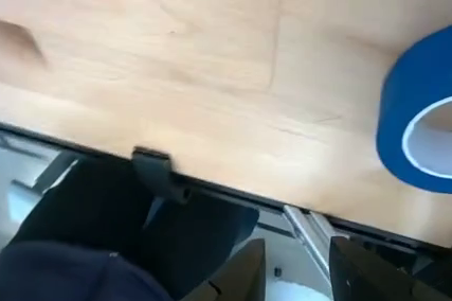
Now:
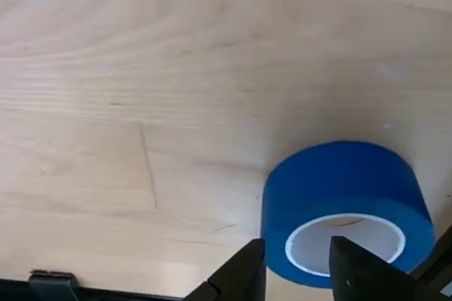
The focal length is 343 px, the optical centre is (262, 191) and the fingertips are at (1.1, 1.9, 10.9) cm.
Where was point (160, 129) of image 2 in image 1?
out of view
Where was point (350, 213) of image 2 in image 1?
out of view
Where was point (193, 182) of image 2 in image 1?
[315, 59]
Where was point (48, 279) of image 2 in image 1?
[147, 158]
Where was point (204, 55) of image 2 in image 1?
out of view
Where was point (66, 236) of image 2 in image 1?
[174, 111]
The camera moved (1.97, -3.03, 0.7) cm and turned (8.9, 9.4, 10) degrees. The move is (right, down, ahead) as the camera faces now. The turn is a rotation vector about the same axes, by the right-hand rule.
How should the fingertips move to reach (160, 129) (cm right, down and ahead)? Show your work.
Same point in image 1: out of view, so can't triangulate
Estimated depth ≈ 12.4 cm
Right of the camera = (x - centre x) · depth / focal length = (160 - 262) · 12.4 / 343 = -3.7 cm
Down from the camera = (y - centre y) · depth / focal length = (129 - 191) · 12.4 / 343 = -2.2 cm
From the fingertips = (right, down, depth) - fingertips = (-3.7, -2.2, 12.4) - (1.1, 1.9, 10.9) = (-4.8, -4.1, 1.5) cm
Would the fingertips close on that exact spot? no
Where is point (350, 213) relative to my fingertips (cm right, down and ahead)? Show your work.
Same point in image 1: out of view, so can't triangulate
Estimated depth ≈ 10.4 cm
Right of the camera = (x - centre x) · depth / focal length = (350 - 262) · 10.4 / 343 = 2.7 cm
Down from the camera = (y - centre y) · depth / focal length = (213 - 191) · 10.4 / 343 = 0.7 cm
From the fingertips = (right, down, depth) - fingertips = (2.7, 0.7, 10.4) - (1.1, 1.9, 10.9) = (1.6, -1.2, -0.5) cm
Would the fingertips close on that exact spot? maybe
